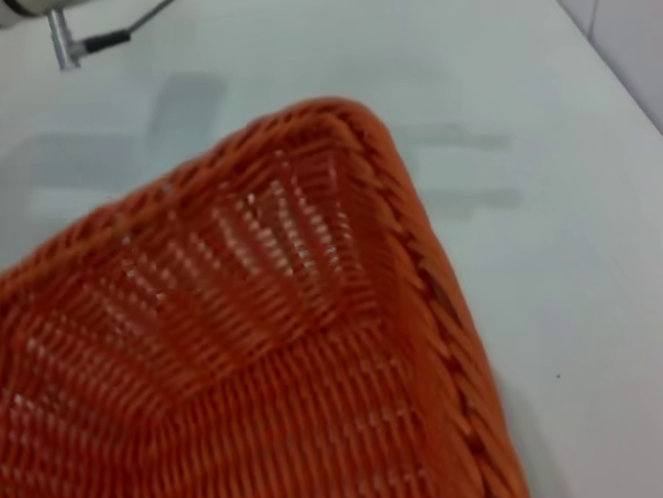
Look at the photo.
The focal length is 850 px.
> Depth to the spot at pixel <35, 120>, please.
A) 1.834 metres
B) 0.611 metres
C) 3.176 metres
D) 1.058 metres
B)
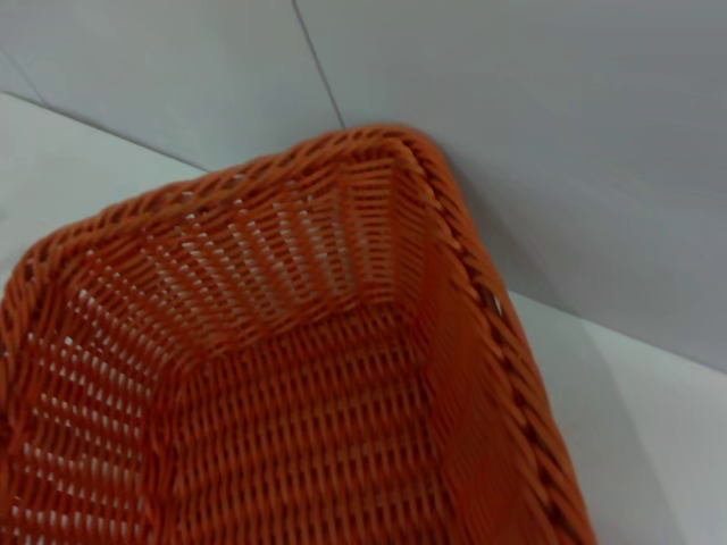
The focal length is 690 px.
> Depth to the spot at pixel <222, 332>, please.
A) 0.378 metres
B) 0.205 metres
A)
